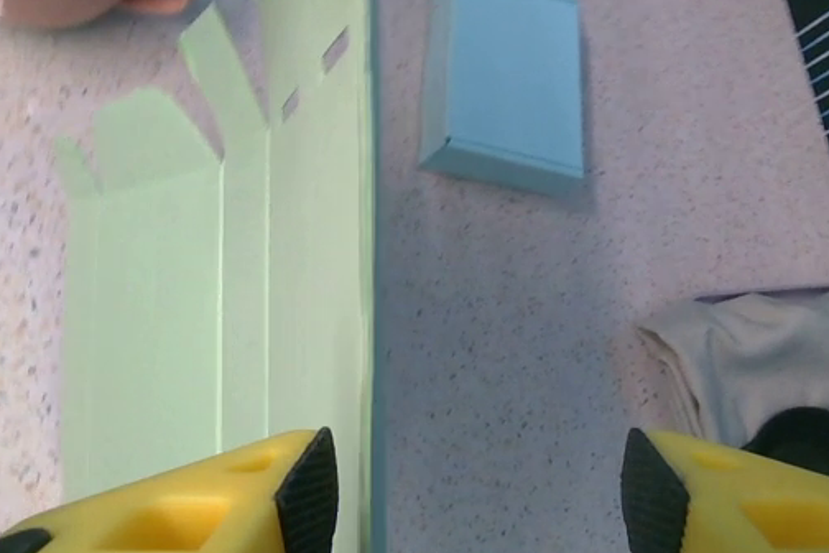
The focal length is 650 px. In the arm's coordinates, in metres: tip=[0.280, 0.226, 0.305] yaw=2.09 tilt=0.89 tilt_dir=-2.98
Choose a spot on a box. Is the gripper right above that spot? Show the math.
Box: at (504, 63)
Going straight down, the gripper lands at: (266, 466)
Offset right in the picture ≈ 0.129 m
Offset up in the picture ≈ 0.262 m
Picture right, in the arm's axes = (cos(yaw), sin(yaw)) = (cos(2.09), sin(2.09)) = (-0.496, 0.868)
Picture up, in the arm's axes = (-sin(yaw), cos(yaw)) = (-0.868, -0.496)
Move = offset right × picture right + offset up × picture up = 0.129 × (-0.496, 0.868) + 0.262 × (-0.868, -0.496) = (-0.291, -0.018) m
Goal = tip + move = (0.280, 0.226) + (-0.291, -0.018) = (-0.011, 0.208) m
Distance to move = √((-0.291)² + (-0.018)²) = 0.292 m
Lined up (within 0.02 m)? 0.292 ≥ 0.02, so no
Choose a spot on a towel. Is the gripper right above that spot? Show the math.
Towel: at (749, 356)
Going straight down, the gripper lands at: (266, 466)
Offset right in the picture ≈ 0.308 m
Offset up in the picture ≈ 0.068 m
Picture right, in the arm's axes = (cos(yaw), sin(yaw)) = (cos(2.09), sin(2.09)) = (-0.496, 0.868)
Picture up, in the arm's axes = (-sin(yaw), cos(yaw)) = (-0.868, -0.496)
Move = offset right × picture right + offset up × picture up = 0.308 × (-0.496, 0.868) + 0.068 × (-0.868, -0.496) = (-0.212, 0.234) m
Goal = tip + move = (0.280, 0.226) + (-0.212, 0.234) = (0.068, 0.460) m
Distance to move = √((-0.212)² + 0.234²) = 0.316 m
Lined up (within 0.02 m)? 0.316 ≥ 0.02, so no
